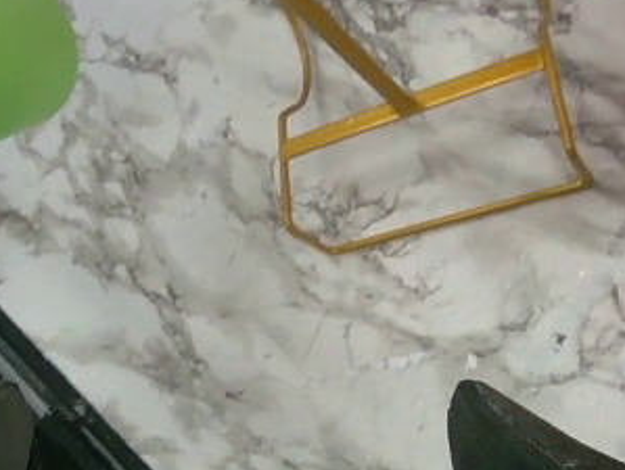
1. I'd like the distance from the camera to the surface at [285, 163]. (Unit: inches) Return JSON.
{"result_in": 18}
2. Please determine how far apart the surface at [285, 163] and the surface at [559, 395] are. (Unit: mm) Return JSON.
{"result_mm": 189}
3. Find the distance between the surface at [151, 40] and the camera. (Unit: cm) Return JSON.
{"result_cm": 62}
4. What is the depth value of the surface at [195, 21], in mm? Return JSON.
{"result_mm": 600}
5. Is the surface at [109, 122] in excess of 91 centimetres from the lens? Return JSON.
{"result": false}
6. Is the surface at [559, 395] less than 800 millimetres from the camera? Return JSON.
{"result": true}
